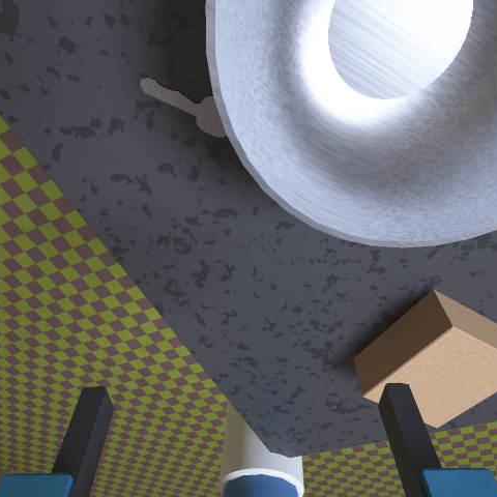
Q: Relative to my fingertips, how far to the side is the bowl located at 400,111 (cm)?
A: Right 7.8 centimeters
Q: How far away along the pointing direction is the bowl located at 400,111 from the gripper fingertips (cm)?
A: ~12.1 centimeters
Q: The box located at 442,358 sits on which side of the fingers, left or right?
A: Right
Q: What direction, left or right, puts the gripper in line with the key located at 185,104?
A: Left
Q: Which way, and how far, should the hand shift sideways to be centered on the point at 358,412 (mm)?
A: Right 103 millimeters
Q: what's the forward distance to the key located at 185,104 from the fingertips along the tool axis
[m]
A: ~0.131 meters
